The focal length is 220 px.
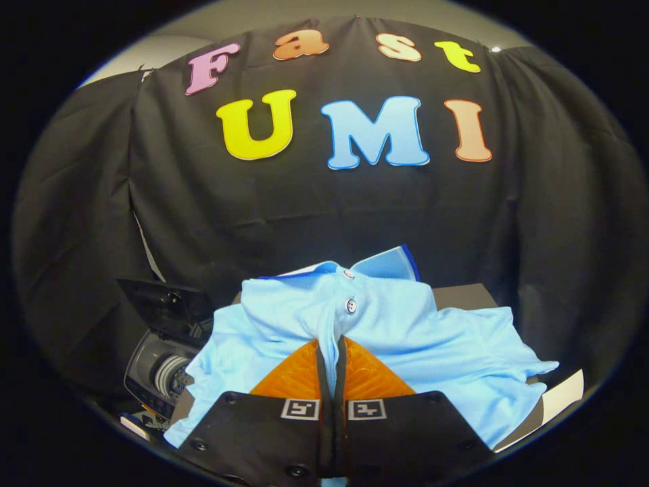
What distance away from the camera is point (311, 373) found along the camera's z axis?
9.3 cm

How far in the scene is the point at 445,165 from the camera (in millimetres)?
650

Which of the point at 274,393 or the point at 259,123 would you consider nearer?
the point at 274,393

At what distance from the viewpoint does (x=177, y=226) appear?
831 millimetres

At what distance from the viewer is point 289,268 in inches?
37.46

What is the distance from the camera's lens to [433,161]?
65.6cm

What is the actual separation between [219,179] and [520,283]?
1.274 m

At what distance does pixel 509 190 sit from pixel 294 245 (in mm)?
910

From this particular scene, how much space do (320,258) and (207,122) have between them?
0.829 meters

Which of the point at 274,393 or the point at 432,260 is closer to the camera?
the point at 274,393

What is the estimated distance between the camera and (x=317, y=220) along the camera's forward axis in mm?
847

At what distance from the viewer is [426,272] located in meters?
0.852

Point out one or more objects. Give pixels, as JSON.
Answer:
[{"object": "white sheet", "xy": [564, 399]}, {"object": "light blue shirt", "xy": [384, 331]}, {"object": "washing machine", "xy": [165, 368]}]

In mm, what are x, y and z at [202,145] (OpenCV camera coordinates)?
(-501, -462, 719)

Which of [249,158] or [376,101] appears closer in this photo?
[376,101]

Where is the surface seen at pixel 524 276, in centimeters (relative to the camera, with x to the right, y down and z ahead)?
(74.1, 13.0, 56.5)

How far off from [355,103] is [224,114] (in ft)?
1.666

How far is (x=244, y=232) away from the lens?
34.99 inches
